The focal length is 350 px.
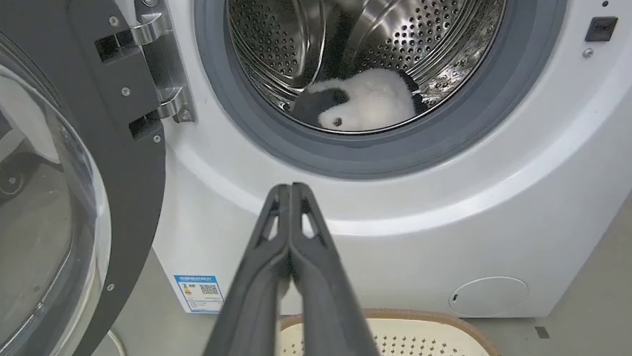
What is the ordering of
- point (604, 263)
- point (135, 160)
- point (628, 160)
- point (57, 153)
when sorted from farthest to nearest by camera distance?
1. point (604, 263)
2. point (628, 160)
3. point (135, 160)
4. point (57, 153)

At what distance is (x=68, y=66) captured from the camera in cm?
24.1

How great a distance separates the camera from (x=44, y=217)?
26.9 centimetres

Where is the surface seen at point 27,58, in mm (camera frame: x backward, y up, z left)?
(-218, 82, 200)

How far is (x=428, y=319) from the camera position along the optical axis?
0.465 metres

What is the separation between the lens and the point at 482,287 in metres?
0.533

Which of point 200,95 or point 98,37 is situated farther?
point 200,95

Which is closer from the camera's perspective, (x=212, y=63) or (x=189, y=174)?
(x=212, y=63)

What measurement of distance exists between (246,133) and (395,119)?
0.801 feet

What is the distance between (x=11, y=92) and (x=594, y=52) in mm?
489

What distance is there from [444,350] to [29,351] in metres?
0.466

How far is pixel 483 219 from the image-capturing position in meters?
0.445

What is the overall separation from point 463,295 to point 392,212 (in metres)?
0.202

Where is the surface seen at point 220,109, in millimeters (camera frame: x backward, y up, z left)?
(-379, 76, 108)

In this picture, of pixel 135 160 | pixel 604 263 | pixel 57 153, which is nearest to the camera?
pixel 57 153

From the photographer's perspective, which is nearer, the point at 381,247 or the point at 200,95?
the point at 200,95

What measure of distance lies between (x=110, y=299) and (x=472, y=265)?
1.490ft

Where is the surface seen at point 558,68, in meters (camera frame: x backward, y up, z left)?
(-0.346, 0.106, -0.235)

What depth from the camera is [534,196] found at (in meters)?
0.419

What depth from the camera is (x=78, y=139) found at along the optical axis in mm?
263

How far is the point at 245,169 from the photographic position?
1.407 ft

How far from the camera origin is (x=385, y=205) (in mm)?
458

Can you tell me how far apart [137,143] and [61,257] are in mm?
119
